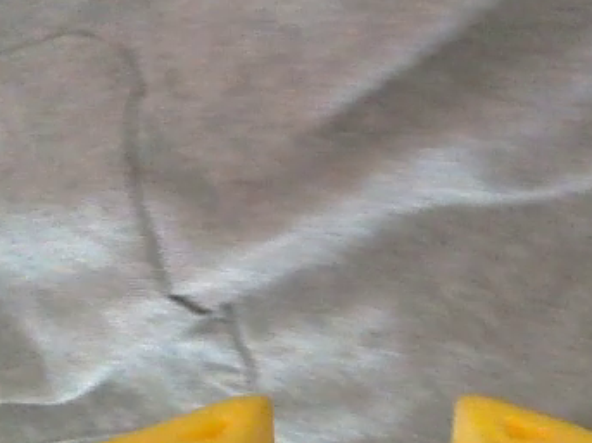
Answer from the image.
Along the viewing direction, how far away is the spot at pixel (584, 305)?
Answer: 0.154 meters, roughly.
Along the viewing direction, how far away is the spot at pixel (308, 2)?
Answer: 0.162 meters, roughly.
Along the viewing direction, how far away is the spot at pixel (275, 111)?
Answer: 0.176 meters, roughly.
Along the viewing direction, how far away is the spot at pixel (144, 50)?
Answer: 0.188 meters, roughly.
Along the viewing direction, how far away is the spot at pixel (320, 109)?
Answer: 0.170 meters, roughly.
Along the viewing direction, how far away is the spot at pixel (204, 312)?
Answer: 0.209 meters, roughly.
